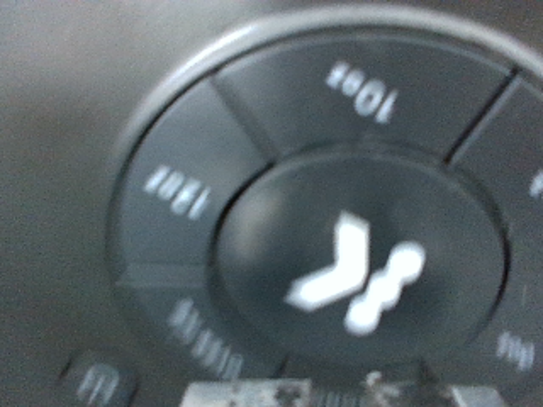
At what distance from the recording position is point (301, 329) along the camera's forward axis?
77 millimetres

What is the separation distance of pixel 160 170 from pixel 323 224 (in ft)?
0.07

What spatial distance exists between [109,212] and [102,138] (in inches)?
0.42

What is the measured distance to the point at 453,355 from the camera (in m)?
0.08

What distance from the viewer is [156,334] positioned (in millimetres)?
80

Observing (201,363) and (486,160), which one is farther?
(201,363)

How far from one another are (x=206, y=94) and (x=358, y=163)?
0.065ft

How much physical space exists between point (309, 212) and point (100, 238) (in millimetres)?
29

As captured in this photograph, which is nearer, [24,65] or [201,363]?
[24,65]

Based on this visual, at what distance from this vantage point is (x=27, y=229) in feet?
0.23

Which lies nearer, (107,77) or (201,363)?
(107,77)

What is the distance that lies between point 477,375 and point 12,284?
70 mm

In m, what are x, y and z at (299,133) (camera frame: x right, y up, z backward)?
(0.002, 0.008, -0.061)

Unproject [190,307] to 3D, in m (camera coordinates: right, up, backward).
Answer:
(-0.013, -0.015, -0.076)

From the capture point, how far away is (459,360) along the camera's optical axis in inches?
3.04

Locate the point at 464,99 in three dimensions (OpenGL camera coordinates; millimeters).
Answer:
(20, 12, -58)

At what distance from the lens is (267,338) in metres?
0.08

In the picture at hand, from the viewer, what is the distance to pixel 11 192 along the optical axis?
0.226 feet

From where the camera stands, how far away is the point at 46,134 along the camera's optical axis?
64 millimetres

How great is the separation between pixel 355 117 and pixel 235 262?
0.086 feet

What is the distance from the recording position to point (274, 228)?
0.224 feet
